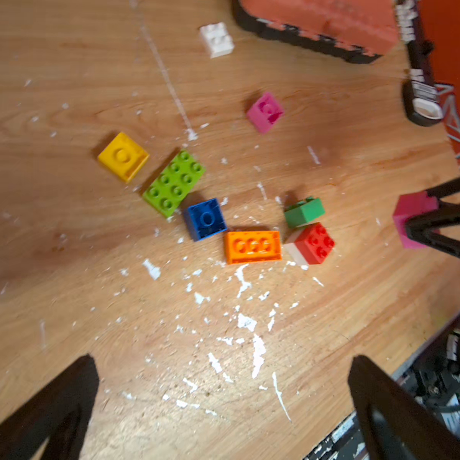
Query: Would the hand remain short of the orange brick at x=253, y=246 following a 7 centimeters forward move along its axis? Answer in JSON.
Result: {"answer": true}
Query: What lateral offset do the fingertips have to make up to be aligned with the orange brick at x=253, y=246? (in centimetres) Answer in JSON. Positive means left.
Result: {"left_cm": -3.5}
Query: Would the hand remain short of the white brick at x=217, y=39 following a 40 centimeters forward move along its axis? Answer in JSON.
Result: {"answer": false}
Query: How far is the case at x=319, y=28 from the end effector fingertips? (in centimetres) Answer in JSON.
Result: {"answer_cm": 40.6}
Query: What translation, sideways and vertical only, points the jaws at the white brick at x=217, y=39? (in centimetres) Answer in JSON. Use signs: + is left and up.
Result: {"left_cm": 0.5, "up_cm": 13.2}
